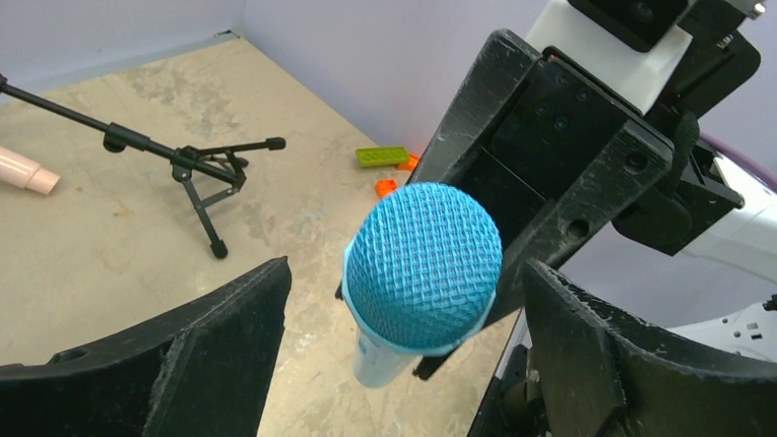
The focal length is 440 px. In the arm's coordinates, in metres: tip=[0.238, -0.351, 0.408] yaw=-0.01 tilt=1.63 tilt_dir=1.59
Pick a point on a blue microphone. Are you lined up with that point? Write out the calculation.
Blue microphone: at (424, 253)
Where the gripper would land if lowered vertically: (405, 268)
Error right in the image ≈ -0.008 m, ignoring height (the point only appears right of the landing spot because of the viewpoint)
Error up in the image ≈ -0.020 m, ignoring height (the point only appears above the landing spot because of the viewpoint)
Image right, in the arm's axes = (cos(yaw), sin(yaw)) = (cos(-0.01), sin(-0.01)) = (1.000, -0.010)
Image up, in the arm's axes = (-sin(yaw), cos(yaw)) = (0.010, 1.000)
Move = error right × image right + error up × image up = -0.008 × (1.000, -0.010) + (-0.020) × (0.010, 1.000) = (-0.008, -0.020) m
New position = tip + move = (0.238, -0.351) + (-0.008, -0.020) = (0.230, -0.371) m
Distance to move = √((-0.008)² + (-0.020)²) = 0.022 m
Lined up (within 0.02 m)? 0.022 ≥ 0.02, so no
